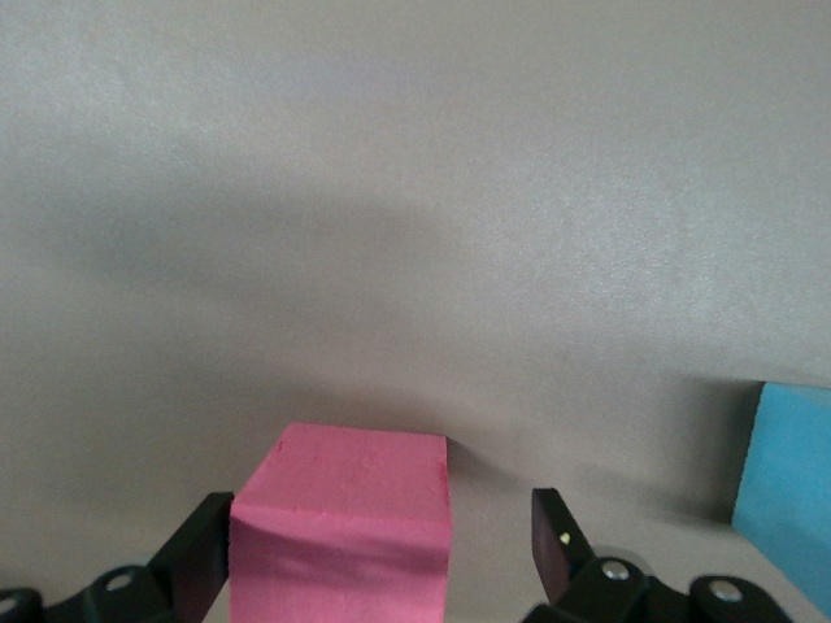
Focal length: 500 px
For the fingers to point straight at the cyan block at pixel (783, 505), how much horizontal and vertical travel is needed, in millimetres? -> 136 millimeters right, 7 millimeters down
From fingertips to the pink block at pixel (342, 528), what's the distance, in millimetres? -> ~32 millimeters
